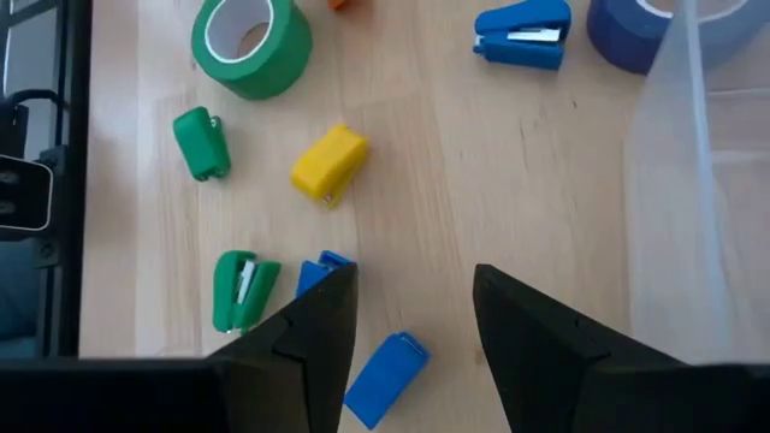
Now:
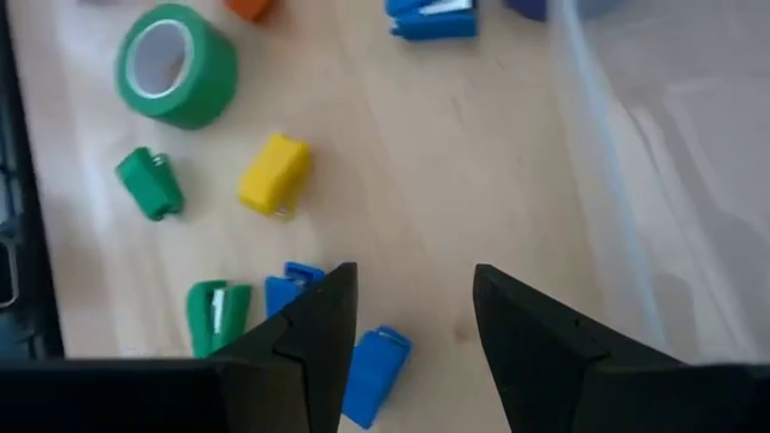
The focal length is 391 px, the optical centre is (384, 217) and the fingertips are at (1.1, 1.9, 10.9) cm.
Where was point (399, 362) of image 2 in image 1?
[415, 371]
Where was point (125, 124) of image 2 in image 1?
[187, 81]
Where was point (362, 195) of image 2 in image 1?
[411, 199]
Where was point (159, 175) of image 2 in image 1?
[212, 137]
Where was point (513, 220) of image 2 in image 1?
[557, 251]
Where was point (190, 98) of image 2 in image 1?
[259, 70]
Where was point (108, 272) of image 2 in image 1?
[140, 219]
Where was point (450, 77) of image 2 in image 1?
[522, 104]
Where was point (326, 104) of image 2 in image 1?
[393, 104]
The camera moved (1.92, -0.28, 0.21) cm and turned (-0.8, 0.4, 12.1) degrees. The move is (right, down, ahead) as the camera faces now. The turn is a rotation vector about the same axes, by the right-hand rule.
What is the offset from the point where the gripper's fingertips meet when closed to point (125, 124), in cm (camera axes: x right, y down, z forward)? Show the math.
In image 1: (187, 81)
Lens distortion: small
With the camera's turn undone = (187, 81) rotated by (0.8, -0.4, -12.1) degrees = (158, 119)
Shift in x = 158 - 125 = 33 px
Pixels from centre = 158 - 384 = -226 px
Depth = (focal length * move right - pixels from centre * move ahead) / shift = (391 * 1.92 - (-226) * 0.21) / 33 = (750.72 - (-47.46)) / 33 = 798.18 / 33 = 24.2 cm
Right of the camera: about -16.2 cm
Down from the camera: about -5.8 cm
Offset = (right, down, depth) - fingertips = (-16.2, -5.8, 24.2) - (1.1, 1.9, 10.9) = (-17.3, -7.7, 13.3) cm
Between the fingers? no
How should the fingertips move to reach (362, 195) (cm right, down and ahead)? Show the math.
In image 1: (411, 199)
Lens distortion: small
With the camera's turn undone = (411, 199) rotated by (0.8, -0.4, -12.1) degrees = (403, 189)
Shift in x = 403 - 362 = 41 px
Pixels from centre = 403 - 384 = 19 px
Depth = (focal length * move right - pixels from centre * move ahead) / shift = (391 * 1.92 - 19 * 0.21) / 41 = (750.72 - 3.99) / 41 = 746.73 / 41 = 18.2 cm
Right of the camera = (x - centre x) * depth / focal length = (362 - 384) * 18.2 / 391 = -1.0 cm
Down from the camera = (y - centre y) * depth / focal length = (195 - 217) * 18.2 / 391 = -1.0 cm
Offset = (right, down, depth) - fingertips = (-1.0, -1.0, 18.2) - (1.1, 1.9, 10.9) = (-2.1, -2.9, 7.3) cm
Between the fingers? no
